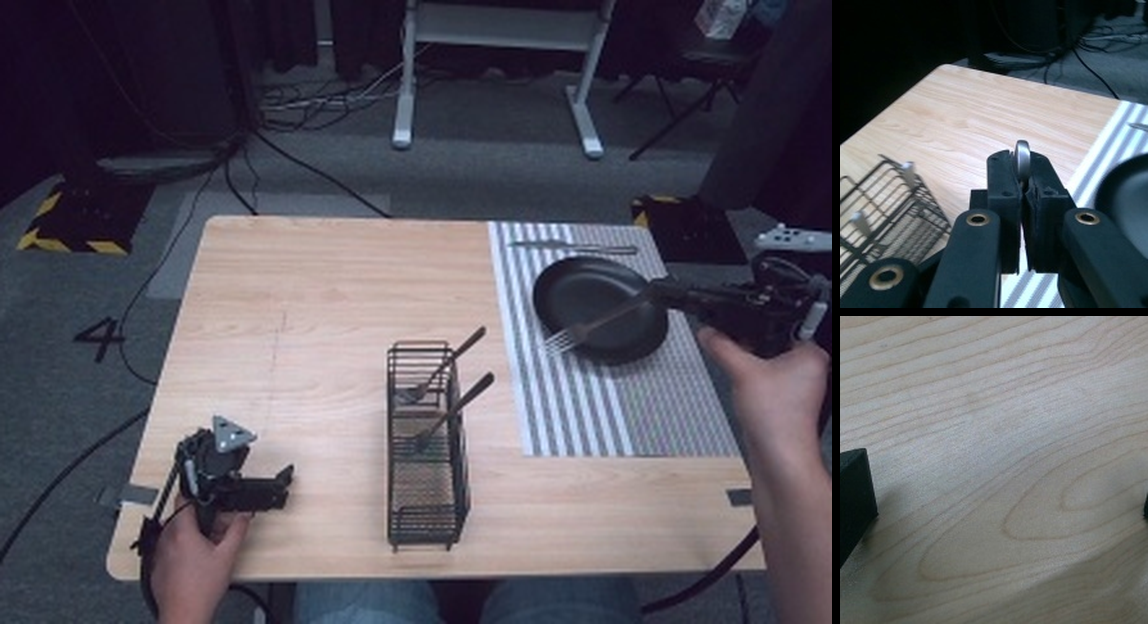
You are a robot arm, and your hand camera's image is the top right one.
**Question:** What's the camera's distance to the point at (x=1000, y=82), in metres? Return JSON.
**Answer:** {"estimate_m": 0.650}

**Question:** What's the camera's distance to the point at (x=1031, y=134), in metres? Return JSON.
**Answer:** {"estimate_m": 0.516}

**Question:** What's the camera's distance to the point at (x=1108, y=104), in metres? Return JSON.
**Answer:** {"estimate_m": 0.522}

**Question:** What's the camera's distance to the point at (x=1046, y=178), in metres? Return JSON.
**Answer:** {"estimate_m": 0.087}

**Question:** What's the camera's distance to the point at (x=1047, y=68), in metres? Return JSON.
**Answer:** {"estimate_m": 1.744}

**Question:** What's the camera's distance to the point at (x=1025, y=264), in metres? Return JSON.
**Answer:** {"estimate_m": 0.359}

